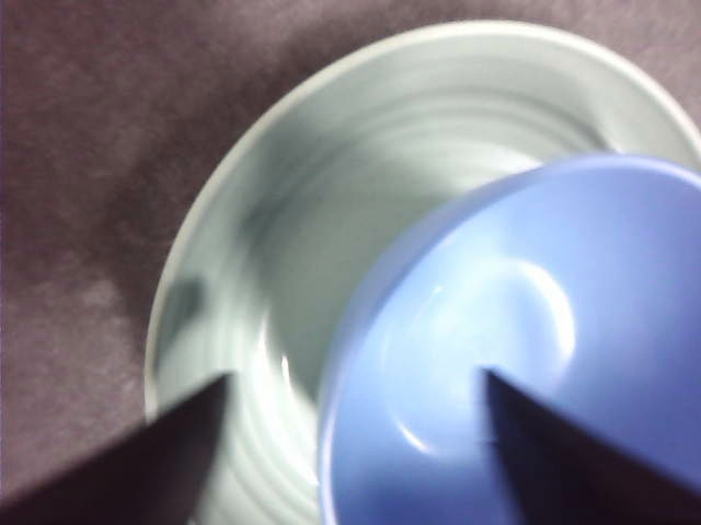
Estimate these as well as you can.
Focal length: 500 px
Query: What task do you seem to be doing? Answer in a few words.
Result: Stacking or unstacking dishes
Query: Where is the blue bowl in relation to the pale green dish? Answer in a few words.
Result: On or just above it
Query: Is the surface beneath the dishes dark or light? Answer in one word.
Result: Dark
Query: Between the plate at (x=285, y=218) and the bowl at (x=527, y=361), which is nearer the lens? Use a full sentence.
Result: Of the bowl at (x=527, y=361) and the plate at (x=285, y=218), the shallower in depth is the plate.
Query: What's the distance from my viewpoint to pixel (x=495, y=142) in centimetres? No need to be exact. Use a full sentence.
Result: In this image, the depth of pixel (x=495, y=142) is roughly 16 cm.
